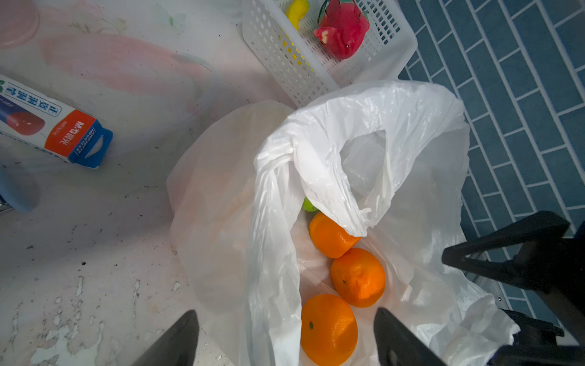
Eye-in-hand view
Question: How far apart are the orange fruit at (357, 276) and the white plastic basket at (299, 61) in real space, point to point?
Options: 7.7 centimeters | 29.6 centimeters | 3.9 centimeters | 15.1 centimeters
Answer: 29.6 centimeters

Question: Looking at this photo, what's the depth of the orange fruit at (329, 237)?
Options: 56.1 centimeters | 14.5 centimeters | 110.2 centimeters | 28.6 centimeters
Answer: 28.6 centimeters

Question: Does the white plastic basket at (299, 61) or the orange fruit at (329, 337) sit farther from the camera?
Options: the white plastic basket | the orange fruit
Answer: the white plastic basket

